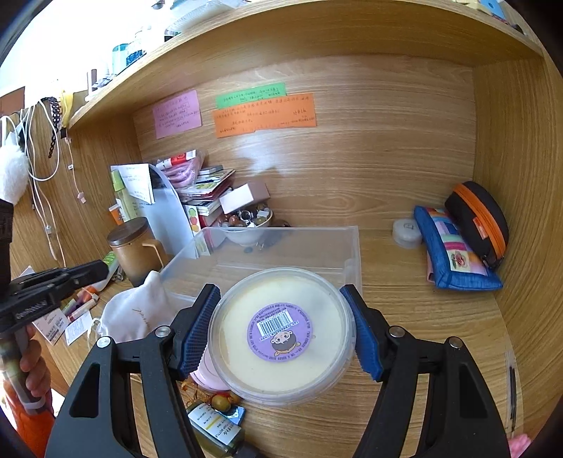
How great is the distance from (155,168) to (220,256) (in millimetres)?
198

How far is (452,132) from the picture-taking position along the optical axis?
0.267 m

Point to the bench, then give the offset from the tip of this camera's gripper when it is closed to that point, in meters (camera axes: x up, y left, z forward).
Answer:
(415, 317), offset (-0.074, -0.180, 0.101)

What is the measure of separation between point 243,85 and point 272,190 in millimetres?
226

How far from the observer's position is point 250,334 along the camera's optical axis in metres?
0.090

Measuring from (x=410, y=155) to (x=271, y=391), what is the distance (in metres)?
0.407

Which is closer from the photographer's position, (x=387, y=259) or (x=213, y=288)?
(x=213, y=288)

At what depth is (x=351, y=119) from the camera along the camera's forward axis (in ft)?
1.076

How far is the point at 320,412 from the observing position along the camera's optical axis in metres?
0.158

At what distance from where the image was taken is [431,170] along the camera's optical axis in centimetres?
32.0

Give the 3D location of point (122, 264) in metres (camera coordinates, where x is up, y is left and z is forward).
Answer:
(-0.056, 0.282, 0.320)

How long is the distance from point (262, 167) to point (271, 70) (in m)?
0.198

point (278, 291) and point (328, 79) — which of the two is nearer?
point (278, 291)

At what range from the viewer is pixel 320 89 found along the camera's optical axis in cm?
31.4

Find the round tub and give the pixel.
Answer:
(281, 336)

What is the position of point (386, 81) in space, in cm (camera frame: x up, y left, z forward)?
(26.0, -18.5, 26.8)

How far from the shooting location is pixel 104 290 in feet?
1.158

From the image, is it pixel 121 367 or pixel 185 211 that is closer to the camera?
pixel 121 367

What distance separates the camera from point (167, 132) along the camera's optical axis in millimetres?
438
